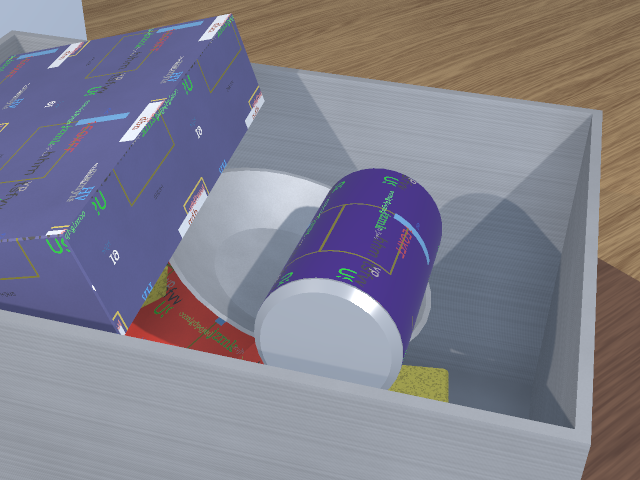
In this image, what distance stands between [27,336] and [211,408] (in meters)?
0.079

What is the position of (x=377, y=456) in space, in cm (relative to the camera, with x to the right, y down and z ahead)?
(2.2, 8.3, 34.1)

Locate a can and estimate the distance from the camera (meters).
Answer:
(354, 282), 0.368 meters

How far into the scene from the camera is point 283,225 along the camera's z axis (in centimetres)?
53.0

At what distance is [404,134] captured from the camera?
54.9cm

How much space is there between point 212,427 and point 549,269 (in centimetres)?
29.6

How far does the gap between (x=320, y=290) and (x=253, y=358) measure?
0.386 ft

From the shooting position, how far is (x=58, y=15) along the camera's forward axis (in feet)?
7.695

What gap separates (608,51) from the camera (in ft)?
10.297

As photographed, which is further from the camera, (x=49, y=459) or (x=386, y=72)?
(x=386, y=72)

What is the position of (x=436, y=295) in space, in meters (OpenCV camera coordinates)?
(0.080, 0.038, 0.613)

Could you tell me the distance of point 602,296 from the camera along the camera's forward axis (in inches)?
28.52

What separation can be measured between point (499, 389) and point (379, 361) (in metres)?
0.283

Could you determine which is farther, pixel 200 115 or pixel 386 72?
pixel 386 72

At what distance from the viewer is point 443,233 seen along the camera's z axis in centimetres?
58.3

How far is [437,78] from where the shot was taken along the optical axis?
2933 mm

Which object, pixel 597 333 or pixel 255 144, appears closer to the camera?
pixel 255 144

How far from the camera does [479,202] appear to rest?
56.2 centimetres
